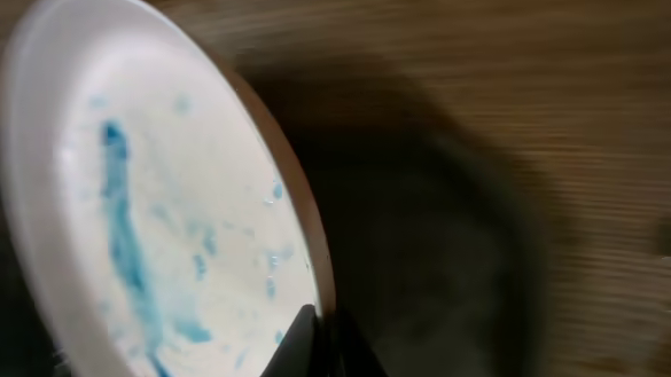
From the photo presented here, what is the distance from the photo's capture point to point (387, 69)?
5.13 inches

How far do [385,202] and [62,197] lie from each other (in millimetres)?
143

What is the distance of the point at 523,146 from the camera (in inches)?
4.65

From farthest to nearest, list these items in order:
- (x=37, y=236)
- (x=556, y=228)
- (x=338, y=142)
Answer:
(x=37, y=236)
(x=338, y=142)
(x=556, y=228)

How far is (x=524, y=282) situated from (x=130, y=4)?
0.499 feet

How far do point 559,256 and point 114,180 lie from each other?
164mm

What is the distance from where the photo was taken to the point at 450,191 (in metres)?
0.13

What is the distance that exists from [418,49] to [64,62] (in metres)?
0.13

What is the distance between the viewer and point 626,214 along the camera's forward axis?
110mm

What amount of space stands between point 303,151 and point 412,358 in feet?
0.28

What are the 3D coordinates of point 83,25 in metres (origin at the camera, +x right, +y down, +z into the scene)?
(-0.084, -0.054, 0.120)

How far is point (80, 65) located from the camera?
5.19 inches

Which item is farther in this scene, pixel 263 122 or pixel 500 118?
pixel 500 118

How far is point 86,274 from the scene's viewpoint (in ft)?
0.54

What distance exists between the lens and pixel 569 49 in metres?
0.11

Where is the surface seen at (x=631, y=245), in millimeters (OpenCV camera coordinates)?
(87, 17, 111)

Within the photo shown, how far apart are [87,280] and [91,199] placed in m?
0.04

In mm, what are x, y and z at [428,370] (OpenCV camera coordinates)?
(32, 64, 131)

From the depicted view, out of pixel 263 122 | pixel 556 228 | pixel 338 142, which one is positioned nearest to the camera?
pixel 263 122

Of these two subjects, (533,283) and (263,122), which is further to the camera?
(533,283)

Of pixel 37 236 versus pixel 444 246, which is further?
pixel 37 236

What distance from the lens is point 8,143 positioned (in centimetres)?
14.9

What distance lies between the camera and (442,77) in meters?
0.12
